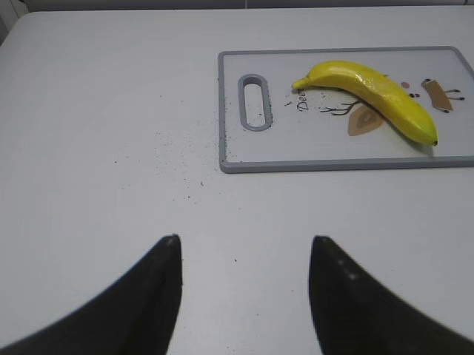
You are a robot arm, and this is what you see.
the cutting board @ (275,127) left-right relation to gripper - right
forward reach from the fingertips to the cutting board @ (275,127) - 33.7 cm
